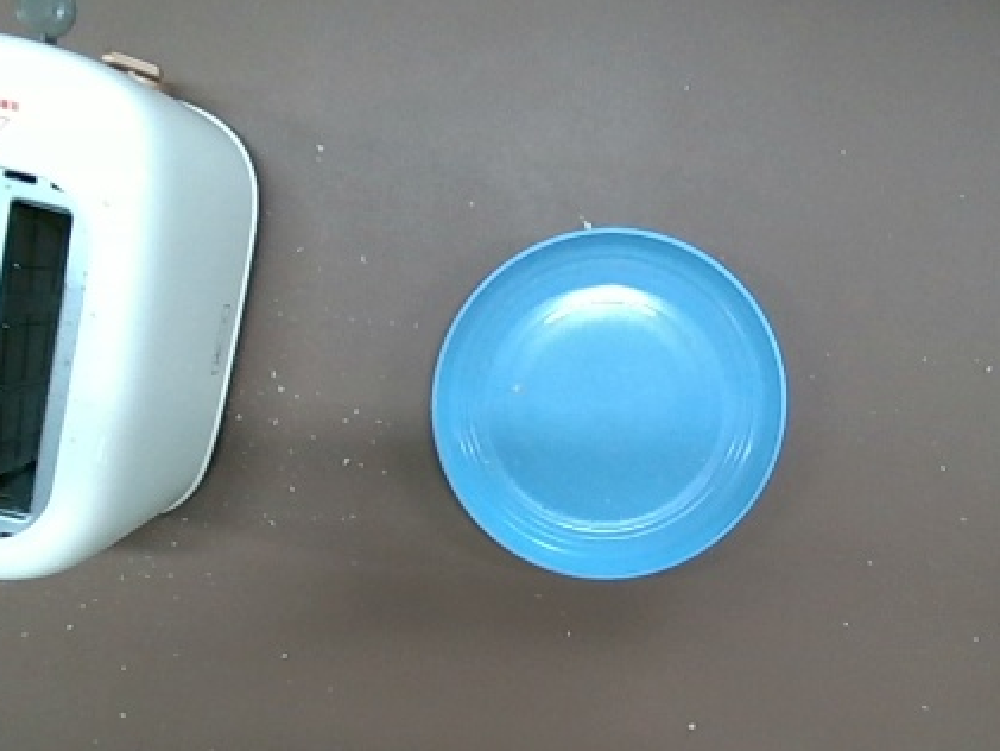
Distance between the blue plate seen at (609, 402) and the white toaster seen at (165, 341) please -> 24.7 centimeters.
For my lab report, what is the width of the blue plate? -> 20.0 centimeters.
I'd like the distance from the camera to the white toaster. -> 40.2 centimeters.
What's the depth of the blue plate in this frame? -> 53.2 centimeters.
